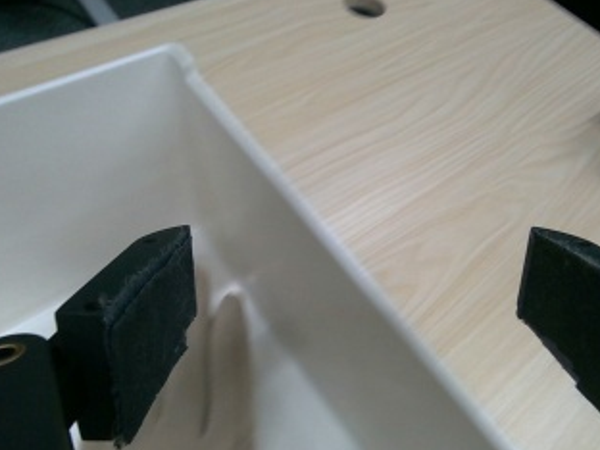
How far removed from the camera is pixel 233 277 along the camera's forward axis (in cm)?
28.1

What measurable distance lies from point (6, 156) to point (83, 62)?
0.726 ft

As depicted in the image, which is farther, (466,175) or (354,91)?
(354,91)

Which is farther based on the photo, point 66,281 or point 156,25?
point 156,25

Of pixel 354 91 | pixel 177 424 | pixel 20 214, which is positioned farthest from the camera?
pixel 354 91

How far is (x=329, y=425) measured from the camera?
0.246 meters

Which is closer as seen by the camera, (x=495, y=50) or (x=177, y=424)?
(x=177, y=424)

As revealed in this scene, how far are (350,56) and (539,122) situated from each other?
20.3 cm

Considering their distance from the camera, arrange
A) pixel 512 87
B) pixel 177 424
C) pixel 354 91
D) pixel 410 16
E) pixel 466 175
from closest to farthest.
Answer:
pixel 177 424
pixel 466 175
pixel 354 91
pixel 512 87
pixel 410 16

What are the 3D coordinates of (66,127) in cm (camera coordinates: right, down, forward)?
(-10.7, -4.5, 19.7)

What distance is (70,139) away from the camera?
0.660 feet

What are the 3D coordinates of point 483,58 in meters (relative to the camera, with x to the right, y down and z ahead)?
(0.204, -0.185, 0.451)

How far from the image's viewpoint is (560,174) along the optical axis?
376 millimetres

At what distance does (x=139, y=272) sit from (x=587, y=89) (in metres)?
0.539

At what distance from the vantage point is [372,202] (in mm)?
333

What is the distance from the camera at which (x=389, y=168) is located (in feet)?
1.158

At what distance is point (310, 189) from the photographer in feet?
1.089

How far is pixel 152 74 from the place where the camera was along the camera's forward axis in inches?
7.94

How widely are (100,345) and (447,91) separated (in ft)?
1.385

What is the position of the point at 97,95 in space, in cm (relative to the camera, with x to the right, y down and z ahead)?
(-9.2, -5.9, 19.4)

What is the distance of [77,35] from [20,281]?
0.835ft

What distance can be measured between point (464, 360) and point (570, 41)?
0.444 m

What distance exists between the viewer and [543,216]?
0.348 meters
